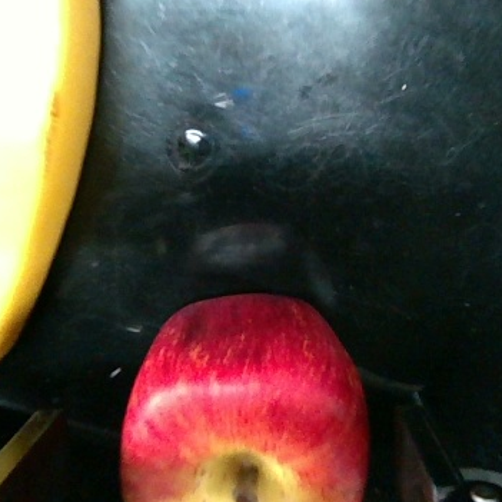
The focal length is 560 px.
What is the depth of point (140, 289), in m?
0.18
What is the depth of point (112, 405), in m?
0.19
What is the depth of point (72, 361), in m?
0.19
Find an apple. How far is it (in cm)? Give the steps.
Position in the image: (246, 429)
Edges: (125, 421), (366, 421)
Span in the image = 366 - 125 = 241 px
True span ≈ 5.8 cm
Distance = focal length × true span / span in the image = 560 × 5.8 / 241 = 13.5 cm
